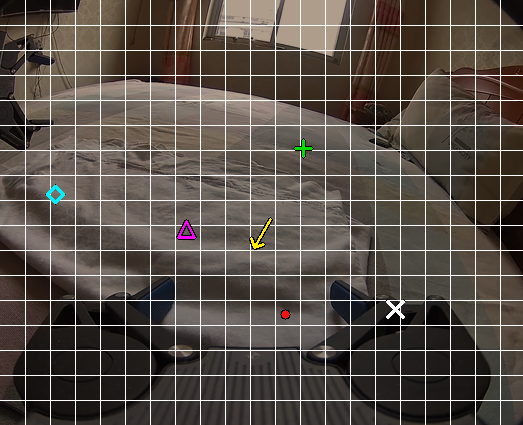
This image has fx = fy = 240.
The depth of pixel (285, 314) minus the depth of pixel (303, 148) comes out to -13.2 inches.
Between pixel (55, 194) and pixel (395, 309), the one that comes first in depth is pixel (395, 309).
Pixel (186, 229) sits 8.3 inches from the camera.
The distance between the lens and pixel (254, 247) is 8.1 inches.
